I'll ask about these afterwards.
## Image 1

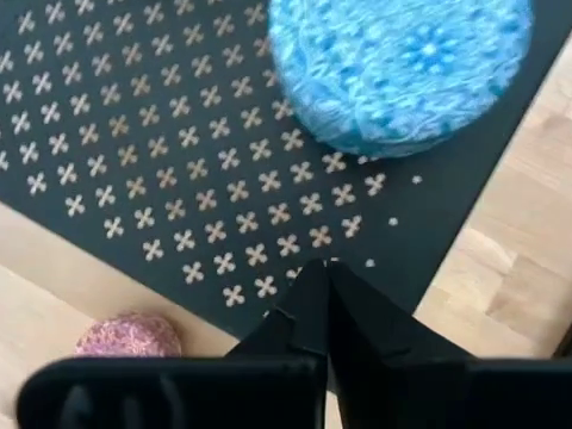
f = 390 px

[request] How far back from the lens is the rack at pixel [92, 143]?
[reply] ~136 mm.
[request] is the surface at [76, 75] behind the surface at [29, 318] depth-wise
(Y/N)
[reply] N.
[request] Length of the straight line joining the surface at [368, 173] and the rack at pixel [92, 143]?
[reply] ~97 mm.
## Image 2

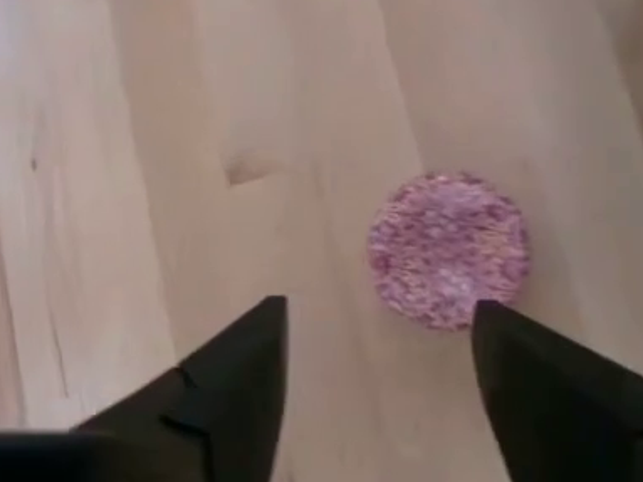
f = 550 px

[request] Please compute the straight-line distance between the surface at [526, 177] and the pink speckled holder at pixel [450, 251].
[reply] ~61 mm.
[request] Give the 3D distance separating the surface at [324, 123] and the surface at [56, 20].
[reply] ~174 mm.
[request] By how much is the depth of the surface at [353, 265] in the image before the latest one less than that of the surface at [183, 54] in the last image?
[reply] 157 mm.
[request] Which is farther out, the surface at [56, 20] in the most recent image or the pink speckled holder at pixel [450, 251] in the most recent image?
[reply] The surface at [56, 20] in the most recent image.
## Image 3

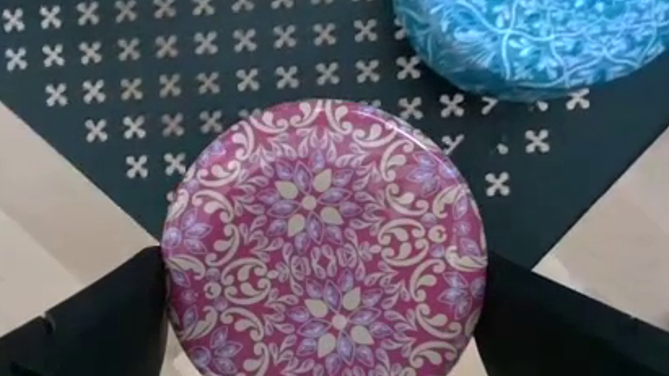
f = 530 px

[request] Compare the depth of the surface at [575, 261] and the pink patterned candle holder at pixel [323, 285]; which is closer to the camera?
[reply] The pink patterned candle holder at pixel [323, 285].
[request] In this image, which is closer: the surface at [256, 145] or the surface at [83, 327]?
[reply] The surface at [83, 327].
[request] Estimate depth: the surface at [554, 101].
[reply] ~153 mm.
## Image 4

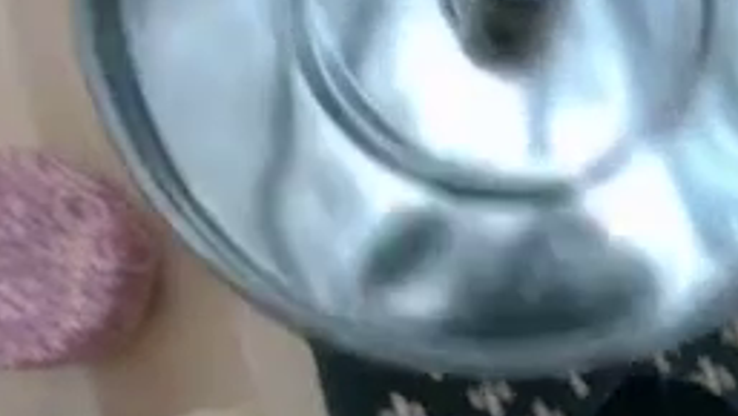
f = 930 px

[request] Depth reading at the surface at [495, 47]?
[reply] ~87 mm.
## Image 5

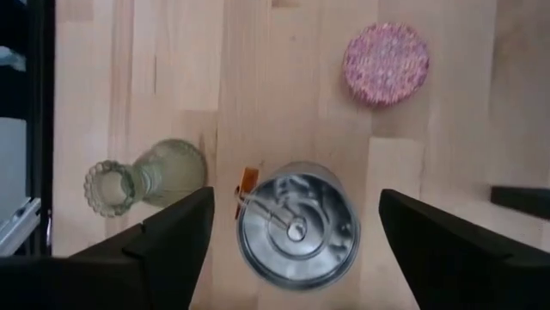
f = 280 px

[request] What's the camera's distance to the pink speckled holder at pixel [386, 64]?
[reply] ~207 mm.
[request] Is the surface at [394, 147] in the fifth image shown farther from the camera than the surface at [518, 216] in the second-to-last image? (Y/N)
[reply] Y.
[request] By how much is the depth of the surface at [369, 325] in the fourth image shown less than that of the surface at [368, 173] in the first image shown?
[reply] 47 mm.
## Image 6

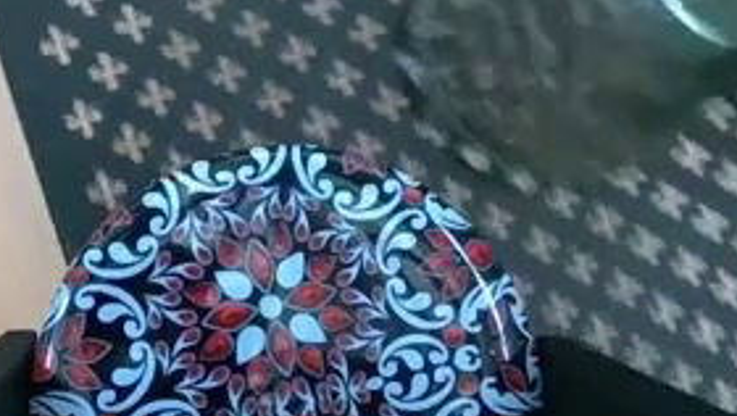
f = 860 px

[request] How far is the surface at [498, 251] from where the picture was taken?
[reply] ~198 mm.
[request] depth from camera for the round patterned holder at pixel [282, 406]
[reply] ~96 mm.
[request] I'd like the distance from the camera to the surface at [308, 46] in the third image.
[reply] ~150 mm.
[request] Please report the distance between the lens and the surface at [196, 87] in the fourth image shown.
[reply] ~88 mm.
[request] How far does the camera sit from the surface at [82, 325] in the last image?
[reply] ~91 mm.
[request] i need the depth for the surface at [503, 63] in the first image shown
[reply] ~88 mm.
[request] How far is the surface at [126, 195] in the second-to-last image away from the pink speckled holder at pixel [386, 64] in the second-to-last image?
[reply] ~209 mm.
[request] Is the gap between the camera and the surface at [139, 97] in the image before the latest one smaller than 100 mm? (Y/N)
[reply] N.
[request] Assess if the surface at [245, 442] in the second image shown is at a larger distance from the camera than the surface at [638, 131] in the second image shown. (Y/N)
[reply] N.
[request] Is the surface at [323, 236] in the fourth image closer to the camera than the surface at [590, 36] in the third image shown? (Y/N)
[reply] Y.
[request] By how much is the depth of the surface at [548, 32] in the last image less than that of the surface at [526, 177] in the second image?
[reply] 43 mm.
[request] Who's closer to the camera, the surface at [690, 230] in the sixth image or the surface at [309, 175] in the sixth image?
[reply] The surface at [309, 175] in the sixth image.
